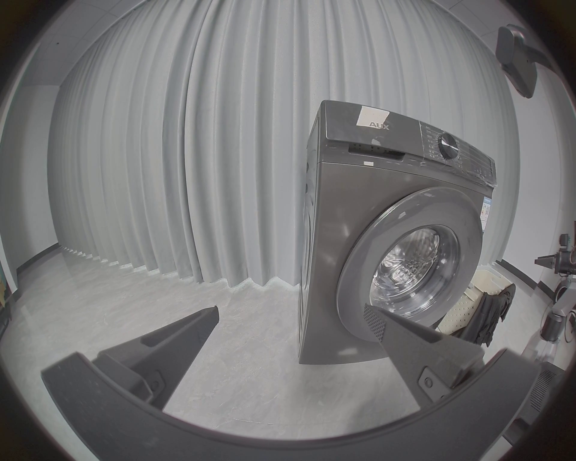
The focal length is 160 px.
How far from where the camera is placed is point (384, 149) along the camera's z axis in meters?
0.24

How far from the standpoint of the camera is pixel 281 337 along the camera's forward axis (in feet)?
2.08

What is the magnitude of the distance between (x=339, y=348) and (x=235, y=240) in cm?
75.8

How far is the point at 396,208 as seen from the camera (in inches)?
9.96

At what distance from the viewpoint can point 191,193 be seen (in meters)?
0.76

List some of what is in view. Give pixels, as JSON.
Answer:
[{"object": "pale pleated curtain", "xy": [150, 150]}]

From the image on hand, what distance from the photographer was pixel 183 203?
76.6 centimetres

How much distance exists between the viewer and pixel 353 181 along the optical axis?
0.901 feet

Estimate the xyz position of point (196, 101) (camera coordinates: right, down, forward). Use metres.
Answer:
(-0.482, -0.680, 0.605)

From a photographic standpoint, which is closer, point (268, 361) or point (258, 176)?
point (268, 361)

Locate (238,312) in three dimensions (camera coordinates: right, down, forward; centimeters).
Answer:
(-26.3, 44.7, 76.3)

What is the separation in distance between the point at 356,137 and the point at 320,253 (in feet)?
0.78

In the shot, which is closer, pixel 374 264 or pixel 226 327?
pixel 374 264

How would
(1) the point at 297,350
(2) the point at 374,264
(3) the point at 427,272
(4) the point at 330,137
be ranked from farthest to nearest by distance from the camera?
(1) the point at 297,350, (3) the point at 427,272, (2) the point at 374,264, (4) the point at 330,137

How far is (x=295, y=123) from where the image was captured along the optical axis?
2.183ft

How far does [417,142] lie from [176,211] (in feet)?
3.62

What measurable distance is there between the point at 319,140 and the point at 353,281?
0.29 metres

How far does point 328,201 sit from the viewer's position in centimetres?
29.2
